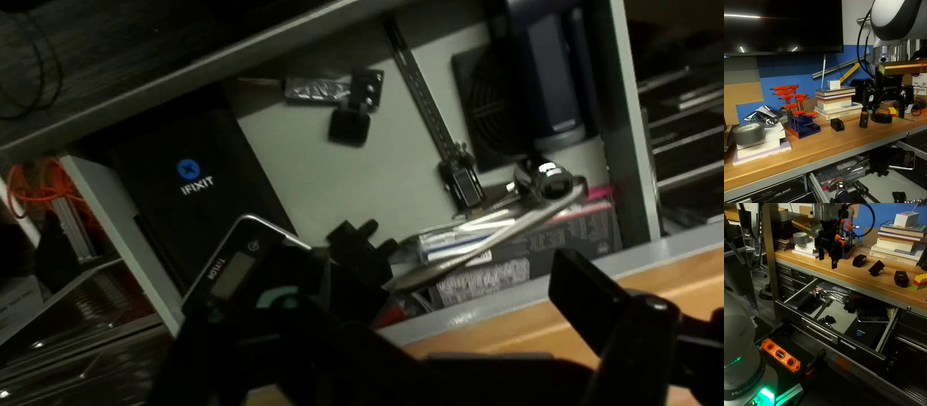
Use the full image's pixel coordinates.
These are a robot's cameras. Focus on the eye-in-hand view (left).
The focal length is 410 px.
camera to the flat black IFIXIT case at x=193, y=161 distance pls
Approximately 16.3 inches

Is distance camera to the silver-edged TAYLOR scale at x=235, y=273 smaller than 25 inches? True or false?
True

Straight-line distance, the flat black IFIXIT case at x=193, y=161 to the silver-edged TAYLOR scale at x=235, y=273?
Approximately 5.0 inches

